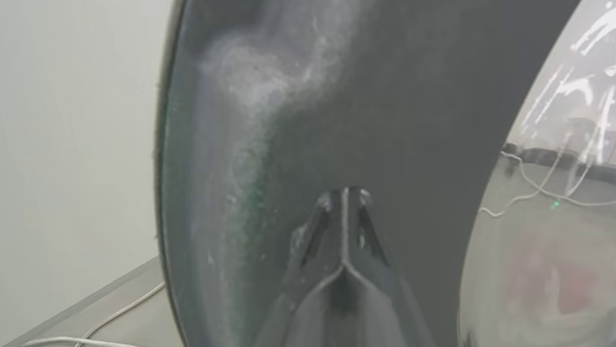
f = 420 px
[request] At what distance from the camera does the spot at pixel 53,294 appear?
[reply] 86.3cm
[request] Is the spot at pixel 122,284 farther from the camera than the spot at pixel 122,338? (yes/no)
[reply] yes
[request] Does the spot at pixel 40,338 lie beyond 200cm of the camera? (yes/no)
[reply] no
